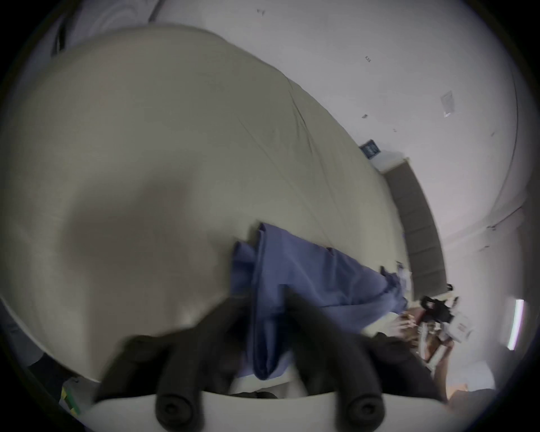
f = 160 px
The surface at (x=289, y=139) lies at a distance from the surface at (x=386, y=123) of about 120 centimeters.
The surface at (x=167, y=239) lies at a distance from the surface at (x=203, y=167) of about 8 centimeters.
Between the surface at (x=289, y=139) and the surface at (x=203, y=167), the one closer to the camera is the surface at (x=203, y=167).
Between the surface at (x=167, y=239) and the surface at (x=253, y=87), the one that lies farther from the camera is the surface at (x=253, y=87).
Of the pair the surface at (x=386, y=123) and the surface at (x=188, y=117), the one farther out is the surface at (x=386, y=123).
